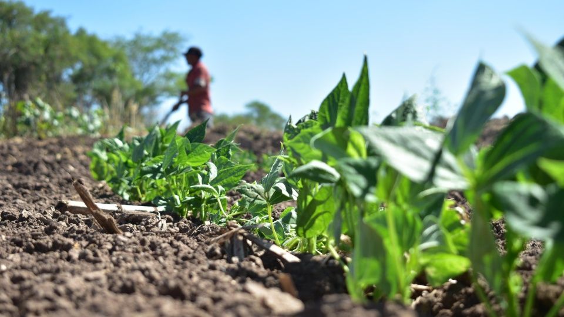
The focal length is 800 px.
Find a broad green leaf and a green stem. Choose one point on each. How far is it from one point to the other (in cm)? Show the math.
Broad green leaf: pixel (415, 154), depth ≈ 69.9 cm
Green stem: pixel (396, 248), depth ≈ 72.7 cm
Offset in the image plane ≈ 8.7 cm
Depth offset = 72.7 - 69.9 = 2.8 cm
Straight-line distance = sqrt(offset in the image plane^2 + depth offset^2) = sqrt(8.7^2 + 2.8^2) = 9.1 cm
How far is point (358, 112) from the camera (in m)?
0.806
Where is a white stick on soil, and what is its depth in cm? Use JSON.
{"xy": [107, 208], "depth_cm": 114.7}
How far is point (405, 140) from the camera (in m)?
0.700
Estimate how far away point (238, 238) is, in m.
0.928
